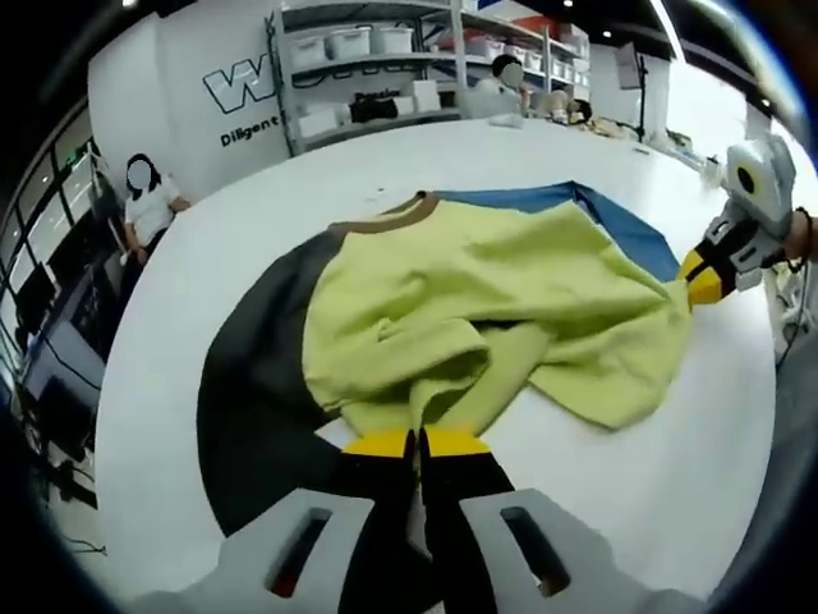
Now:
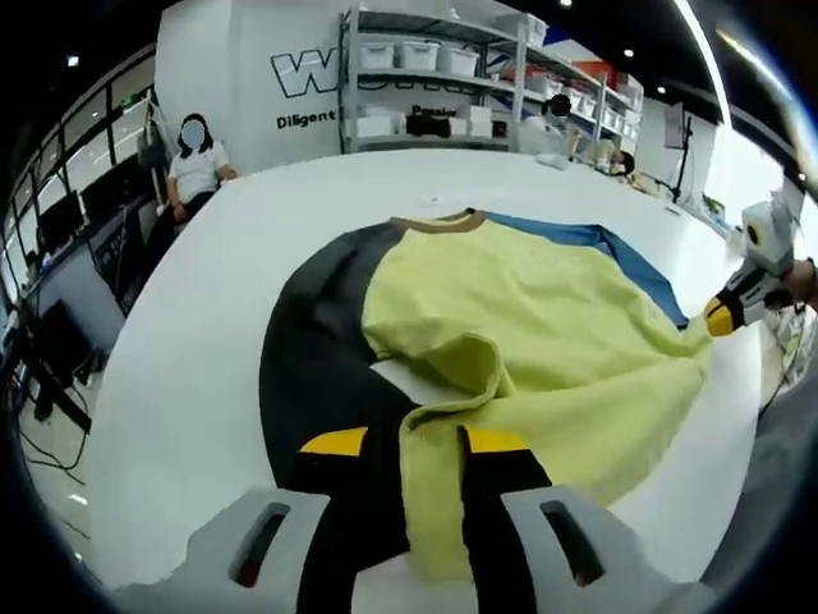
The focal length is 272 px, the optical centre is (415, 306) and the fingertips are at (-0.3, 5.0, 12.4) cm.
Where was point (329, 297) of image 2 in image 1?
[266, 343]
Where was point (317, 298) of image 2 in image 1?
[251, 352]
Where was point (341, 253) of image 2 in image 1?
[275, 285]
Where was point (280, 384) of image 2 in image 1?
[222, 475]
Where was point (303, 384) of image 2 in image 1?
[249, 466]
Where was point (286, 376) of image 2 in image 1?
[228, 465]
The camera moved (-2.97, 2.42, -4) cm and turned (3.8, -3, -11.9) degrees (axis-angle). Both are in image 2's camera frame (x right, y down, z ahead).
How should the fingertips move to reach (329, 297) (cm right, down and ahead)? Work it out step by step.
Match in image 1: (266, 343)
Lens distortion: too large to triangulate
Estimated depth ≈ 20.9 cm
Right of the camera ≈ -6.9 cm
Down from the camera ≈ -0.7 cm
Offset = (right, down, depth) - fingertips = (-6.9, -0.7, 20.9) - (-0.3, 5.0, 12.4) = (-6.6, -5.7, 8.5) cm
Between the fingers? no
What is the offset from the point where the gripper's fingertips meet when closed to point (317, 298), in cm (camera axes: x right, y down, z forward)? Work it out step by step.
Match in image 1: (251, 352)
Lens distortion: too large to triangulate
Estimated depth ≈ 19.7 cm
Right of the camera ≈ -7.4 cm
Down from the camera ≈ -0.6 cm
Offset = (right, down, depth) - fingertips = (-7.4, -0.6, 19.7) - (-0.3, 5.0, 12.4) = (-7.1, -5.6, 7.3) cm
Between the fingers? no
